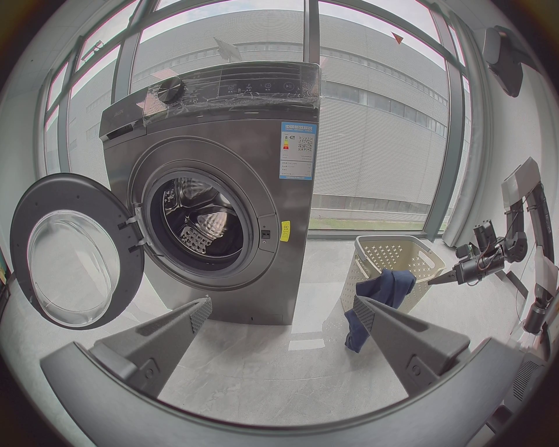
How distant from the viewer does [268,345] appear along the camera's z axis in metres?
0.494

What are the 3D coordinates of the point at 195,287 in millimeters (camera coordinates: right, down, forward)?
(-289, 224, 458)

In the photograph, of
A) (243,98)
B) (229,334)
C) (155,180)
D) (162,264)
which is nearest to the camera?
(243,98)

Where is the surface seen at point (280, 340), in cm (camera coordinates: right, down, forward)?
(0.4, 47.6, 51.4)

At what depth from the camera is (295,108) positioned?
0.760 ft

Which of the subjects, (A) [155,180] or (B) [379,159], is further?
(B) [379,159]

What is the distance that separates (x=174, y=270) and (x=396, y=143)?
1.605 meters

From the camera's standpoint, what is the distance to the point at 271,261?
396 mm

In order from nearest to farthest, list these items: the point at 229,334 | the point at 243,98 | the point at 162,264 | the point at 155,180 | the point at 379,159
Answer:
1. the point at 243,98
2. the point at 155,180
3. the point at 162,264
4. the point at 229,334
5. the point at 379,159

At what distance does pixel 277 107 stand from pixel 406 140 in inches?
52.84

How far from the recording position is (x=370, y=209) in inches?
47.14

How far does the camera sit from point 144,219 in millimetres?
352

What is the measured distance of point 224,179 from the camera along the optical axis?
0.306 metres

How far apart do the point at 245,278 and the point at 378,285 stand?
0.402m

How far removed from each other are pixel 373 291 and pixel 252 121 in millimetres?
548

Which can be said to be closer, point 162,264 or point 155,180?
point 155,180

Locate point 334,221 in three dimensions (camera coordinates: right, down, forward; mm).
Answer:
(466, -10, 1236)

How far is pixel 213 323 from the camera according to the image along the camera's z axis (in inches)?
21.91

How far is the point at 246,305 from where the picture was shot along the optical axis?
491mm

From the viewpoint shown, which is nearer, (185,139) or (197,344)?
(185,139)

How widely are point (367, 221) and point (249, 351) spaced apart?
130.1 centimetres

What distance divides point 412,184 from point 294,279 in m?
1.454

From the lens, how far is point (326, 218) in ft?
3.998
